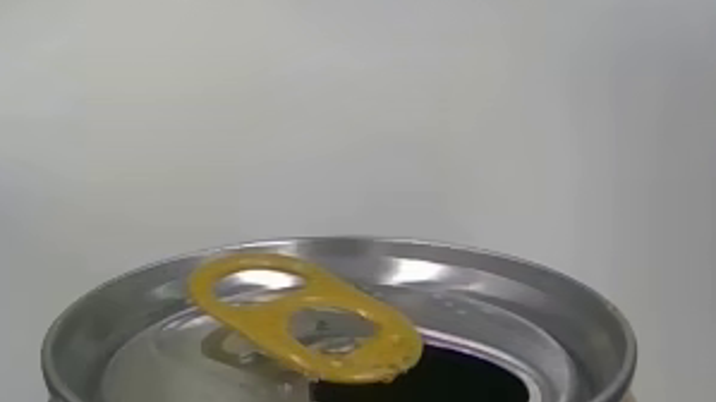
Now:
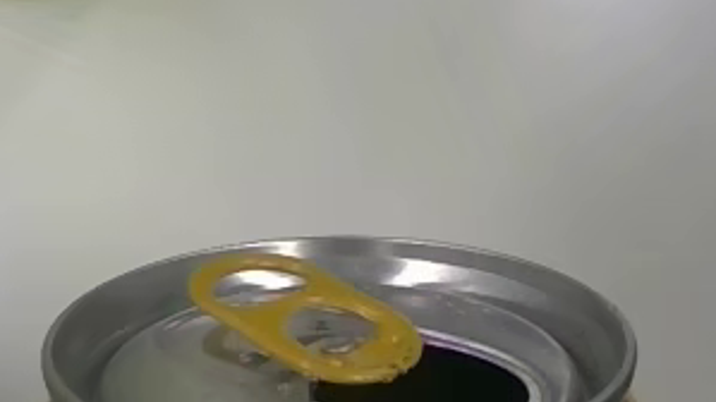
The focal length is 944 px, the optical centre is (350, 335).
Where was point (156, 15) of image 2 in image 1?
out of view
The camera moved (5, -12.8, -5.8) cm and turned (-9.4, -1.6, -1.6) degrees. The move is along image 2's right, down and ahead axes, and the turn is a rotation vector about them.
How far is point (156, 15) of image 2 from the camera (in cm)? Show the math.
In image 1: out of view, so can't triangulate
Depth by eye ≈ 46.8 cm
